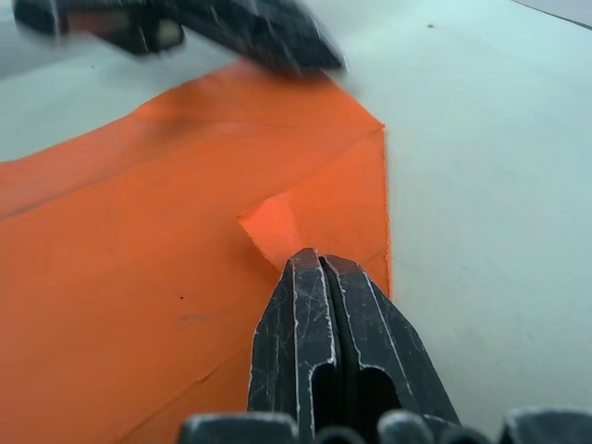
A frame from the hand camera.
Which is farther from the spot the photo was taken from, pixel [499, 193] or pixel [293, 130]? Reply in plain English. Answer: I'd go with pixel [293, 130].
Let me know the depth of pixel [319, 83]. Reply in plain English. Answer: Roughly 15.8 cm from the viewpoint.
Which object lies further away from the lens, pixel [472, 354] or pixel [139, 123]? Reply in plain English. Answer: Pixel [139, 123] is more distant.
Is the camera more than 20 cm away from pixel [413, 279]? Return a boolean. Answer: False
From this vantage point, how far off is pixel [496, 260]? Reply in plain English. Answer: Looks like 10.7 cm.
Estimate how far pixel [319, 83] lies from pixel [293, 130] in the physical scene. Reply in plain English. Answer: Best guess: 2.9 cm.
